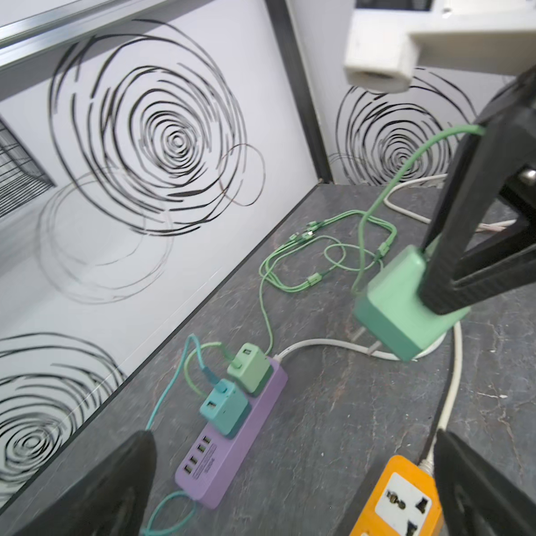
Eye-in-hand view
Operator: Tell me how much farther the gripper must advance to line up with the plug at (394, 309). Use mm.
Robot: approx. 70 mm
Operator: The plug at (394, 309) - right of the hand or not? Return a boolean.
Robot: true
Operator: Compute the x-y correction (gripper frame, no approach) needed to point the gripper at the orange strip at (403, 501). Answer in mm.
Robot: right by 91 mm, down by 177 mm
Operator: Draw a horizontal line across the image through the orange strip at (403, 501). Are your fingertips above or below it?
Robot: above
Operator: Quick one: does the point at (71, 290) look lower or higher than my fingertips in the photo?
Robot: higher
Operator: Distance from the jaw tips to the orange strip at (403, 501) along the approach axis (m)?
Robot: approx. 0.077 m
